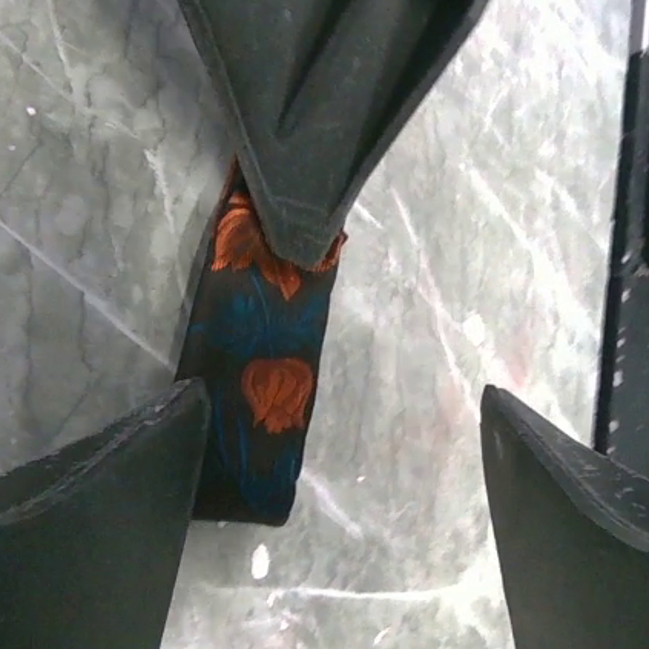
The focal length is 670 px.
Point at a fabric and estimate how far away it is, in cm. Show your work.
Position in the image: (255, 326)
Edges: (185, 335), (318, 360)
Span in the image = √((318 - 185)² + (360 - 335)²) = 135 px
Real span ≈ 3.4 cm
Distance from the camera = focal length × real span / span in the image = 670 × 3.4 / 135 = 16.9 cm
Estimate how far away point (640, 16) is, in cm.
33.9
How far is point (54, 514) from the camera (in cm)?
7.8
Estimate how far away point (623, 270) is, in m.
0.294
